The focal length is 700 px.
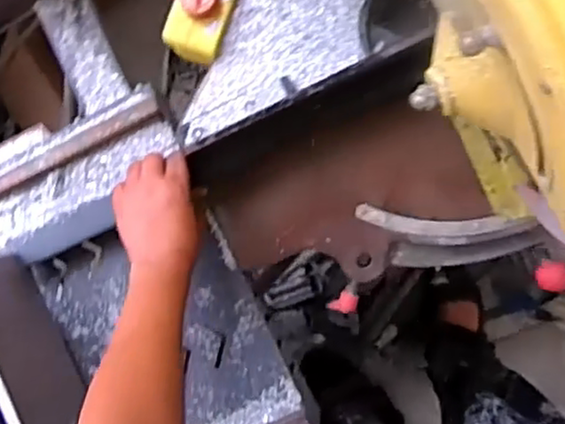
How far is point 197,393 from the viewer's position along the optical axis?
75.4 centimetres

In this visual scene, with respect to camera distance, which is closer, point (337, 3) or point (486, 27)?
point (486, 27)

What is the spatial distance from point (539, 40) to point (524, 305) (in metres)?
1.102

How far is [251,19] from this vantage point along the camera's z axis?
0.726 meters

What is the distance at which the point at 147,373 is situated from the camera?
523 millimetres

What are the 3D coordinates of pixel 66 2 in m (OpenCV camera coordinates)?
(-0.249, -0.241, 0.775)

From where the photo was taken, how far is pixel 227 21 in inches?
28.39

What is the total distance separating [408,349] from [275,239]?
2.503 feet

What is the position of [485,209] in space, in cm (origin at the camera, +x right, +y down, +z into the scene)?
(19.9, -0.3, 72.7)

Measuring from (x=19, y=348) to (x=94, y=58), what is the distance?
333 millimetres

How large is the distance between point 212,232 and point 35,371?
226 millimetres

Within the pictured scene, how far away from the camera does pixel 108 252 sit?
0.752m

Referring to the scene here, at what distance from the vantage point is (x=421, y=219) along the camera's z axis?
72.8cm

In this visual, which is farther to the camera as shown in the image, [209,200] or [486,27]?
[209,200]

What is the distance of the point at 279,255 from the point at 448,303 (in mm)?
710

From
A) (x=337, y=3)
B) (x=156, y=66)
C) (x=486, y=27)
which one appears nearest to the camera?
(x=486, y=27)

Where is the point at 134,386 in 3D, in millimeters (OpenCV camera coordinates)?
(-109, 128, 509)

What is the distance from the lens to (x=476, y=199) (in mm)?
730

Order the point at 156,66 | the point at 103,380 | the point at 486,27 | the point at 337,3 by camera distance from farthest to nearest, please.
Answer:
the point at 156,66 → the point at 337,3 → the point at 103,380 → the point at 486,27

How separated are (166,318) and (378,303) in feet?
2.945

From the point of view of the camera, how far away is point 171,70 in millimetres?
1374

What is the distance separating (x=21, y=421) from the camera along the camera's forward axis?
605 millimetres

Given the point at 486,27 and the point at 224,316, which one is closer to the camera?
the point at 486,27
